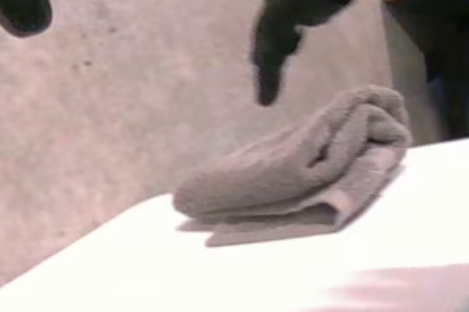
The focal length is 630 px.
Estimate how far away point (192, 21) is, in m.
1.050
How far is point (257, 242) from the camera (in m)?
0.543
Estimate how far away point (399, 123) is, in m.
0.572
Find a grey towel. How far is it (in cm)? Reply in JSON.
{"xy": [305, 179], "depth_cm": 50.9}
